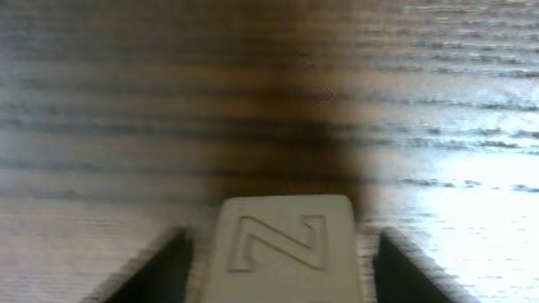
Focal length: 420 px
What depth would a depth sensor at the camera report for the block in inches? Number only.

3.0

